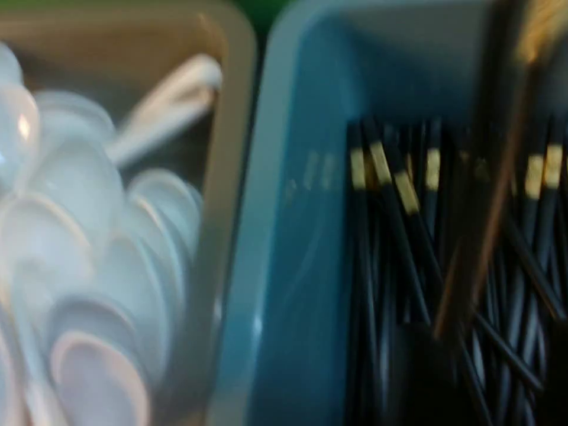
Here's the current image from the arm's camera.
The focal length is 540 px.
what's the real distance pixel (268, 92) to pixel (541, 132)
Tell me briefly.
Somewhere around 5.2 in.
camera to pixel (268, 92) distance pls
Answer in a sentence.
That's 8.6 in.
What's farther from the viewpoint: pixel (541, 132) or pixel (293, 286)? Answer in a sentence.
That's pixel (541, 132).
